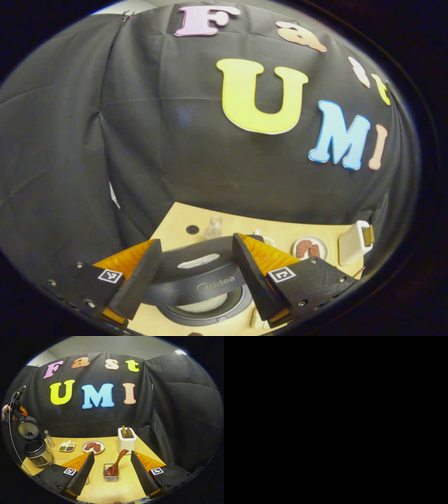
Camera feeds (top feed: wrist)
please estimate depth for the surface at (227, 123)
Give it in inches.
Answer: 21.1 in
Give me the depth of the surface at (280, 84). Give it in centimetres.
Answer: 44.9 cm
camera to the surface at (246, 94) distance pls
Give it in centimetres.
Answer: 47.8 cm
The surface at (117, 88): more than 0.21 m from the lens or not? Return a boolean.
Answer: true
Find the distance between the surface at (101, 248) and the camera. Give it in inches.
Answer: 20.0 in
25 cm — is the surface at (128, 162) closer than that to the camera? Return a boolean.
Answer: false
